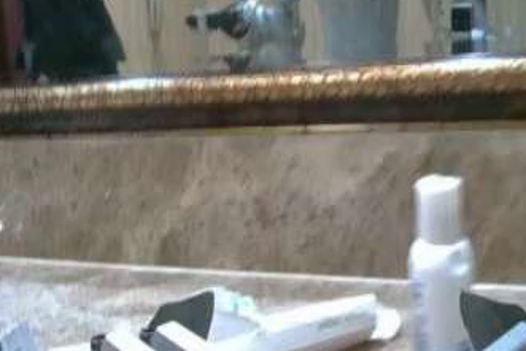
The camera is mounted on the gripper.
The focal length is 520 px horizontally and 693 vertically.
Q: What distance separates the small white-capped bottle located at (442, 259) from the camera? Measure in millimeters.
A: I'd estimate 314 mm.
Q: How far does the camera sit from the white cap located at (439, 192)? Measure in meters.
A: Looks like 0.313 m.
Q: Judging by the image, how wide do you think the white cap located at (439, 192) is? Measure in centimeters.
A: Probably around 2.6 cm.
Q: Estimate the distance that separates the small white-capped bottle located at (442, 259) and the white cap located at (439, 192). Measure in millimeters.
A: 31 mm or so.
